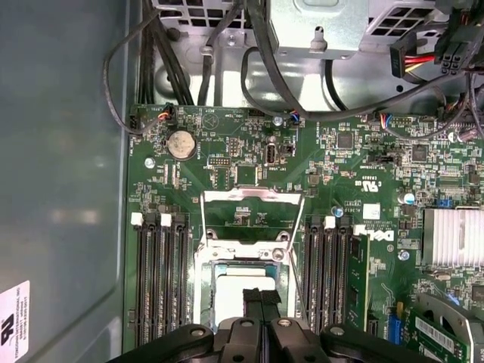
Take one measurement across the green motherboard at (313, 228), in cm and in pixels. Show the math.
True span: about 22.5 cm
Edges: (126, 228), (423, 228)
Apparent span = 423 - 126 = 297 px
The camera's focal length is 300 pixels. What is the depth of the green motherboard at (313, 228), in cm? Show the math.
Depth = focal length * true span / apparent span = 300 * 22.5 / 297 = 22.7 cm
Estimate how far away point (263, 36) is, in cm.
15.1
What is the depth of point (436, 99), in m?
0.243
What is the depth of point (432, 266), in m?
0.227
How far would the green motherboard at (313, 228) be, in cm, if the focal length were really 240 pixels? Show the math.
Depth = focal length * true span / apparent span = 240 * 22.5 / 297 = 18.2 cm
